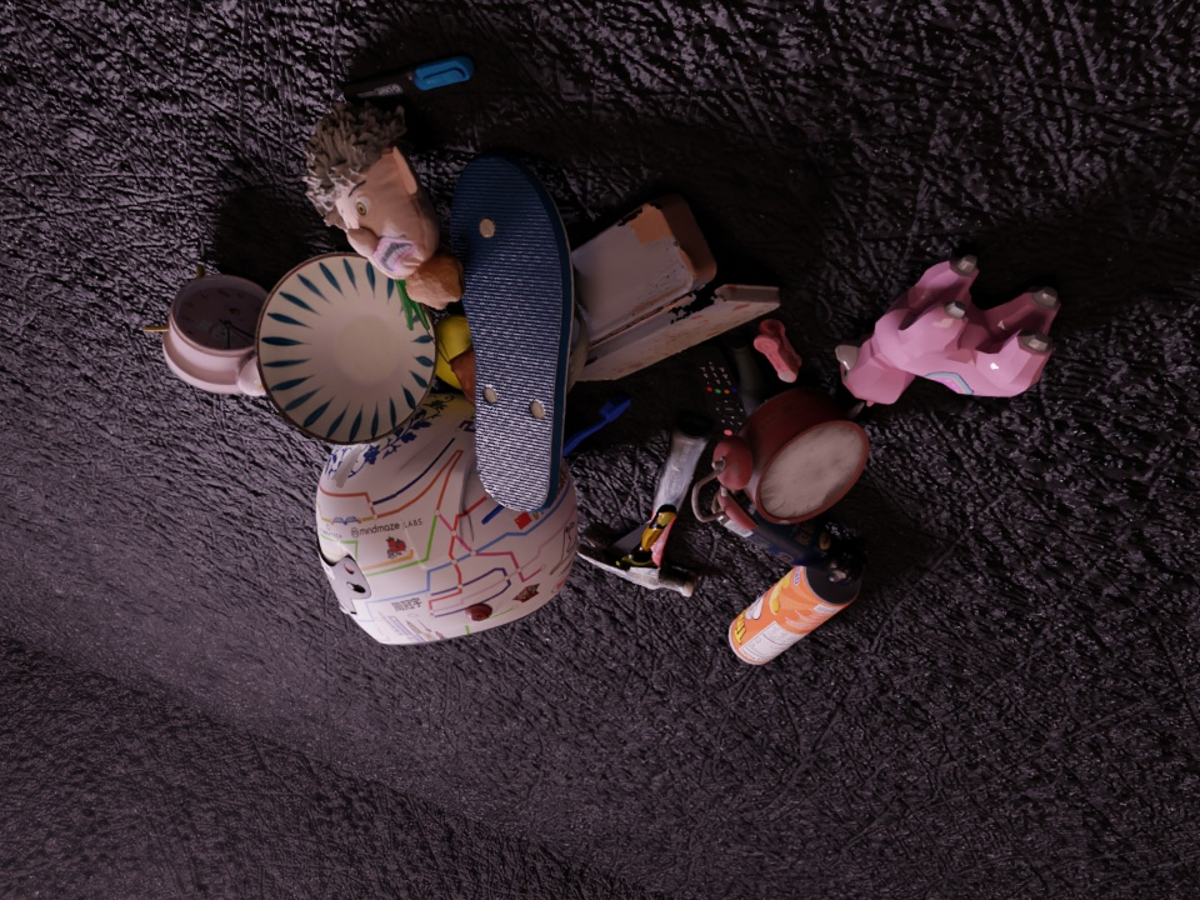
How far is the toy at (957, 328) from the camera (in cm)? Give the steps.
Edge pixels: (836, 355), (1051, 339)
True span parallel to the image plane: about 15.7 cm
Apparent span = sqrt((1051 - 836)^2 + (355 - 339)^2) = 216 px
Focal length: about 1150 px
Depth = focal length * true span / apparent span = 1150 * 15.7 / 216 = 83.6 cm
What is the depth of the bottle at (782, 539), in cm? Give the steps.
Edge pixels: (717, 502), (864, 567)
True span parallel to the image plane: about 15.7 cm
Apparent span = sqrt((864 - 717)^2 + (567 - 502)^2) = 161 px
Depth = focal length * true span / apparent span = 1150 * 15.7 / 161 = 112.1 cm
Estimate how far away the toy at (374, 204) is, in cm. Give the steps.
Edge pixels: (352, 102), (429, 307)
True span parallel to the image plane: about 17.1 cm
Apparent span = sqrt((429 - 352)^2 + (307 - 102)^2) = 219 px
Depth = focal length * true span / apparent span = 1150 * 17.1 / 219 = 89.8 cm
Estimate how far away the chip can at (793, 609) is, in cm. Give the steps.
Edge pixels: (740, 660), (858, 576)
True span parallel to the image plane: about 15.7 cm
Apparent span = sqrt((858 - 740)^2 + (660 - 576)^2) = 145 px
Depth = focal length * true span / apparent span = 1150 * 15.7 / 145 = 124.5 cm
